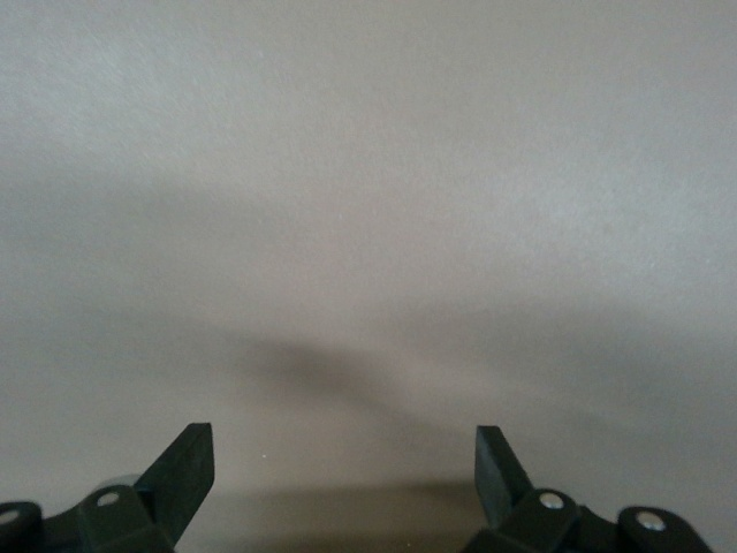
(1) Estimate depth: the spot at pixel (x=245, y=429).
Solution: 240 millimeters.
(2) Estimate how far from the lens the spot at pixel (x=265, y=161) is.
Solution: 219 millimeters.
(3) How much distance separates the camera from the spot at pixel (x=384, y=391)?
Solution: 237 millimeters.
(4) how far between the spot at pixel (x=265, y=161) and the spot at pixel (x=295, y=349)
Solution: 96 millimeters.
